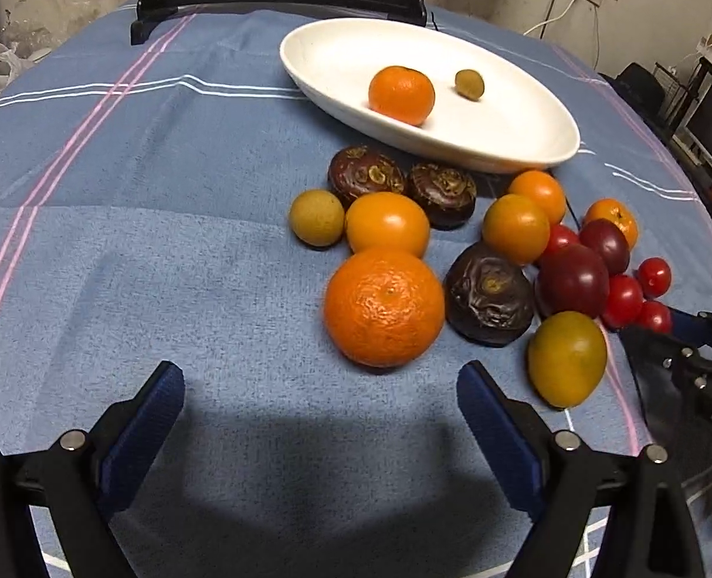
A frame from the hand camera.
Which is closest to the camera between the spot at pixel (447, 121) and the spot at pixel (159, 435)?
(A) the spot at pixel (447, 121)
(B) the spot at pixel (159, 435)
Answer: B
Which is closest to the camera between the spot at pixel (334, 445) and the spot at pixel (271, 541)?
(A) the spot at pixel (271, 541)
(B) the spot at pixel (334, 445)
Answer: A
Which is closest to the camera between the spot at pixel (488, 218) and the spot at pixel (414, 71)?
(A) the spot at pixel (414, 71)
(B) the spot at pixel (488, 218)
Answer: B
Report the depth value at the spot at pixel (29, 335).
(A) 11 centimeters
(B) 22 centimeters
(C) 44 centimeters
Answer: A
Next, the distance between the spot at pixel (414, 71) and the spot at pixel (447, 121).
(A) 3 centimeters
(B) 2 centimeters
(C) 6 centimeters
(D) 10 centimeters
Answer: C
